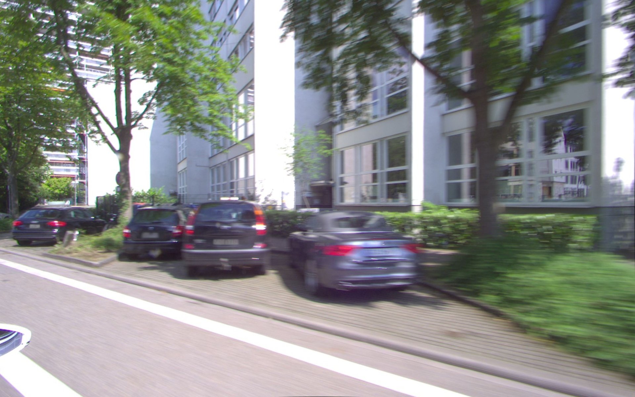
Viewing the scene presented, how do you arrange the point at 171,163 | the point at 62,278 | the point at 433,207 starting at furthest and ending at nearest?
the point at 171,163, the point at 433,207, the point at 62,278

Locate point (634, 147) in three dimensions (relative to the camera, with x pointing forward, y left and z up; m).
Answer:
(10.29, -10.05, 1.75)

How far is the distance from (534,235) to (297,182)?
12243 millimetres

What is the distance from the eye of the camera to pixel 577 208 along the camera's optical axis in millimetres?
9603

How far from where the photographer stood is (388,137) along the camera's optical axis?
14291mm

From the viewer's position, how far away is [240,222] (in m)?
7.13

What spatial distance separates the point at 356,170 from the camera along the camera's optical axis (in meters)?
16.4

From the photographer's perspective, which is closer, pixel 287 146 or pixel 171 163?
pixel 287 146

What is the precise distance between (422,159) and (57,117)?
20.1 meters

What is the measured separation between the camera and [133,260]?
29.2ft

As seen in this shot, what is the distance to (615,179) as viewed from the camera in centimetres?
947

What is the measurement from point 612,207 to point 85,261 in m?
14.3

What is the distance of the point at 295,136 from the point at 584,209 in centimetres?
1103

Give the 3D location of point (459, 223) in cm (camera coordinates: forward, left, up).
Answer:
(1095, -476, -62)

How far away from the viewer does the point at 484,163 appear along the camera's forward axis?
5968mm

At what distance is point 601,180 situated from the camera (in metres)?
9.18

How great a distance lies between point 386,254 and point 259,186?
13.3 meters

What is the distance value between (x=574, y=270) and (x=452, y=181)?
964 centimetres

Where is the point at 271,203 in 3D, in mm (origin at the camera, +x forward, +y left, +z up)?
(17805, 2540, 65)

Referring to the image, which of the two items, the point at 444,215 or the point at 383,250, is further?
the point at 444,215

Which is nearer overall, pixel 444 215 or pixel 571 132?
pixel 444 215

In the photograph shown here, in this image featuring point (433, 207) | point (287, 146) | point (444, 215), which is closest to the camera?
point (444, 215)

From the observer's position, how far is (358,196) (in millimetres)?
16162
